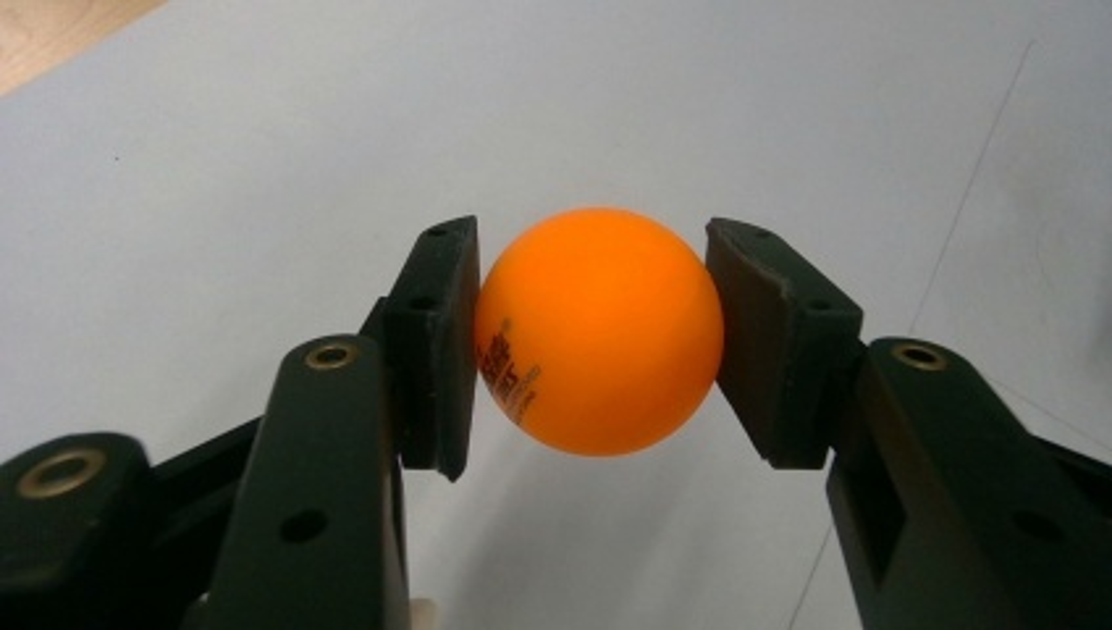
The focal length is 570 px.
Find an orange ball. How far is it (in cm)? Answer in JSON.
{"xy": [596, 311], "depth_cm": 7.9}
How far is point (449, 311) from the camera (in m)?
0.083
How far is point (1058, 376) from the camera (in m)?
0.188
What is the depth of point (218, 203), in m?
0.182
